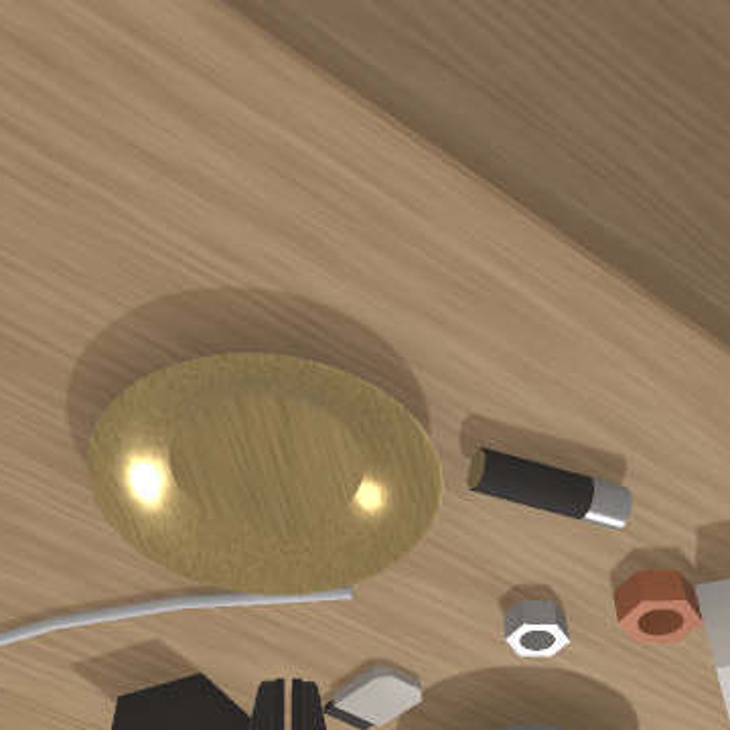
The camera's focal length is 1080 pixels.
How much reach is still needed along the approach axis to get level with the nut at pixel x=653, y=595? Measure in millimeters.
280 millimeters.
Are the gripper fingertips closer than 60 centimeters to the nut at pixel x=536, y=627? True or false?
True.
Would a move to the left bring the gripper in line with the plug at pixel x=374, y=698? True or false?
False.
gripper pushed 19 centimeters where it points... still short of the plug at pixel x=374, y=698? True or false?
True.
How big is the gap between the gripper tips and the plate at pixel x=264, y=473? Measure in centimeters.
31.1 centimeters.
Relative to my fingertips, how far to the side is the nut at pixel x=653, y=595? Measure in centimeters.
15.9 centimeters right.
